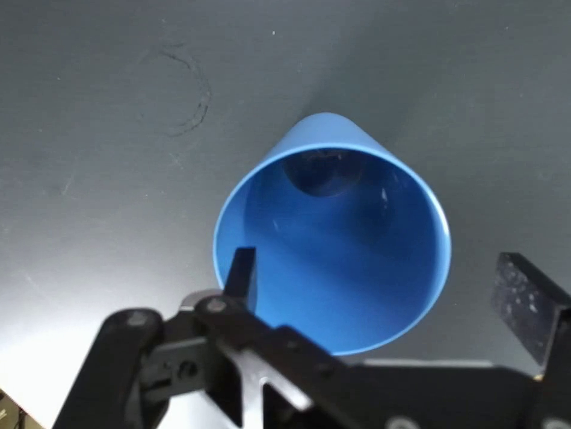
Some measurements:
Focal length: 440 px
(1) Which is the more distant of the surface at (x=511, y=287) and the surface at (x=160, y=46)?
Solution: The surface at (x=160, y=46)
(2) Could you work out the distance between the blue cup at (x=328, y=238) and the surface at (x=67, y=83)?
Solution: 0.203 meters
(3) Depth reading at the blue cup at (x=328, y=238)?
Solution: 0.264 meters
